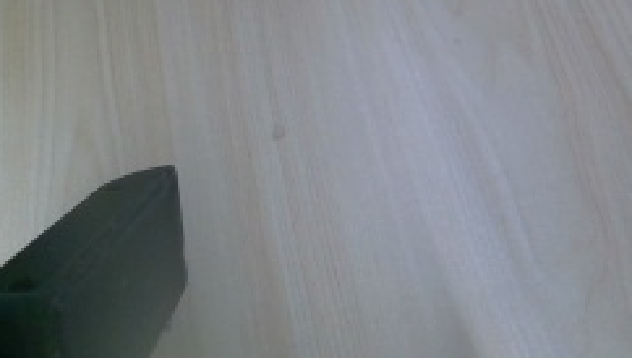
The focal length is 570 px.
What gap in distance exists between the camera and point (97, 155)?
0.24 m

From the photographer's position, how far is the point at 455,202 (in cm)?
20.9

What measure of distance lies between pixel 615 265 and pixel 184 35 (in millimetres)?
197

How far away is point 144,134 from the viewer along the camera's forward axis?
0.775 feet

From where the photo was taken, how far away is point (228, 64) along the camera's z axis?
24.4 centimetres

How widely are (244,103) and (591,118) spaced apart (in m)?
0.14

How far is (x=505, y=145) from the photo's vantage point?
21.5cm

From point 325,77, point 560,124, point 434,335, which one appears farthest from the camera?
point 325,77

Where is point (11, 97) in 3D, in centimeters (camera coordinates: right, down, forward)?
(-12.7, -3.5, 25.1)

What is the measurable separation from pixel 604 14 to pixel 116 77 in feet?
0.69

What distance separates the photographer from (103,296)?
73 mm

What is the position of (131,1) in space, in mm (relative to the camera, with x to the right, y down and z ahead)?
(-83, -81, 263)

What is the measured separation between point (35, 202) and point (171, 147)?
0.181 ft

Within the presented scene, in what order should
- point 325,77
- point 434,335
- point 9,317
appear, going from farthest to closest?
point 325,77 > point 434,335 > point 9,317

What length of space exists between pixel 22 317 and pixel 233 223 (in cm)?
15.4

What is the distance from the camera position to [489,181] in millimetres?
211

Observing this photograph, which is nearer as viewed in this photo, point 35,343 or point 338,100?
point 35,343

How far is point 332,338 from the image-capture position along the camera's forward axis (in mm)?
199

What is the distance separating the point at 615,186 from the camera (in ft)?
0.67

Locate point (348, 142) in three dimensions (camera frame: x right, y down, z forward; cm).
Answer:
(1.3, -1.5, 22.4)

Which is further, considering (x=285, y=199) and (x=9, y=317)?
(x=285, y=199)

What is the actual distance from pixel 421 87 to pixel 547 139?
0.05 metres

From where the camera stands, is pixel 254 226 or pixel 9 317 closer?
pixel 9 317
